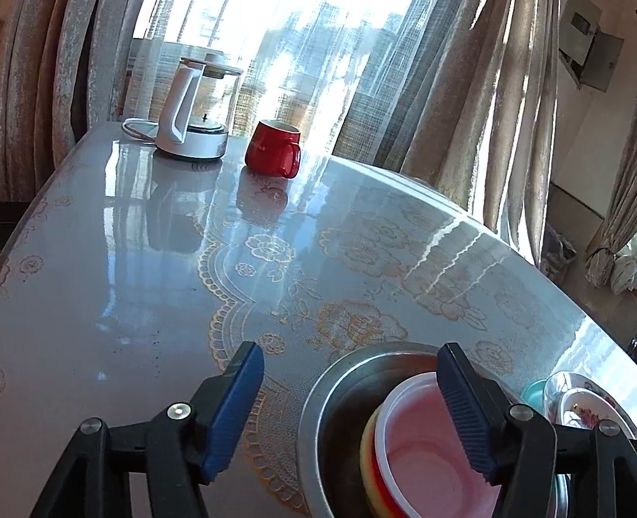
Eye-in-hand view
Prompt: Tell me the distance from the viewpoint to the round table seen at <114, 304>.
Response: ~21 cm

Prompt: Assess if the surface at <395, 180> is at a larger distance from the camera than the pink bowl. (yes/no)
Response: Yes

